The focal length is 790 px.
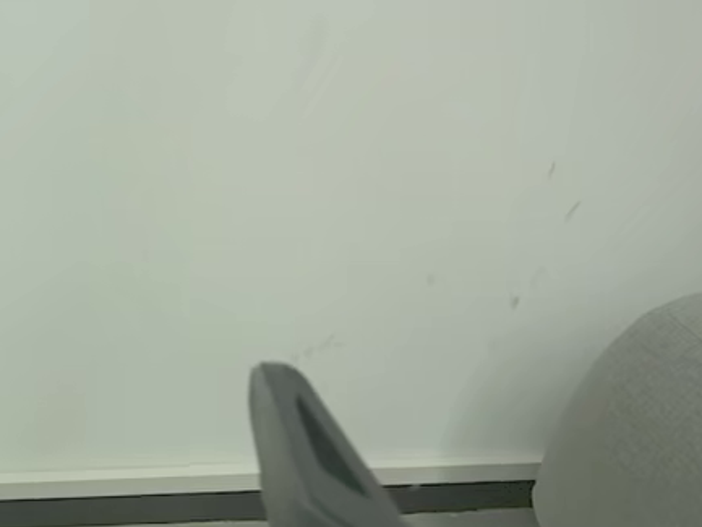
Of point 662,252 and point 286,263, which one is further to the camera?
point 662,252

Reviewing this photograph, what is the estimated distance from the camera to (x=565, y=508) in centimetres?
72.3

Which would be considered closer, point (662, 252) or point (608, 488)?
point (608, 488)

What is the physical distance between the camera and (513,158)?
768 millimetres

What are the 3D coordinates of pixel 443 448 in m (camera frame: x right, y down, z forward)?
(0.095, 0.194, 0.875)

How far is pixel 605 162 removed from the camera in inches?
31.70

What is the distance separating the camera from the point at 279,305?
73.7cm

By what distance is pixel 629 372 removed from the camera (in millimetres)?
697

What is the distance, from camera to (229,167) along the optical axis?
26.39 inches

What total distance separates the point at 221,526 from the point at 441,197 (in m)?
0.39

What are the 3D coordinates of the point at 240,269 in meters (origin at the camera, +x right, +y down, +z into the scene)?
(-0.094, 0.004, 0.708)

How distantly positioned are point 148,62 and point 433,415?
1.507ft

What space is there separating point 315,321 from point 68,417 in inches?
9.77

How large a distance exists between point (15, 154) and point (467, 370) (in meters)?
0.49

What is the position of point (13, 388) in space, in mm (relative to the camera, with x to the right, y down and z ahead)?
(-298, 110, 665)

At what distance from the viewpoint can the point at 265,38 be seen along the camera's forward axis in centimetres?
64.2

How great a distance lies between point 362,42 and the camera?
0.68 m

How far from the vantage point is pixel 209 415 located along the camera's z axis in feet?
2.48

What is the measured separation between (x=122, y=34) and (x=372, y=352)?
0.38 metres

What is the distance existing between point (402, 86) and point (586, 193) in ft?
0.70
